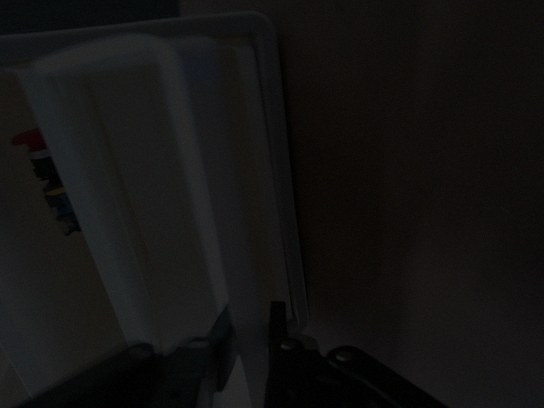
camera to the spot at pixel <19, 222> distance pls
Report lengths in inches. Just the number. 10.2
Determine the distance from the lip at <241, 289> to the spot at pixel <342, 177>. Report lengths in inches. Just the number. 4.1
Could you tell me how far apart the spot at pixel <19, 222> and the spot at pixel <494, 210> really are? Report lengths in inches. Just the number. 12.4
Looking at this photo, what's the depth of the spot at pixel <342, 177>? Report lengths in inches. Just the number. 7.9
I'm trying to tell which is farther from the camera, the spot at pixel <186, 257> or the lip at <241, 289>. spot at pixel <186, 257>
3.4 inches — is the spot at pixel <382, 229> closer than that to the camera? no
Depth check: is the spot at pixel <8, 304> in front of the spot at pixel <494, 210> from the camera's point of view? no
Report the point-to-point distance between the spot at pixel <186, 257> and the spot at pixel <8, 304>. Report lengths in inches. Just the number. 6.7
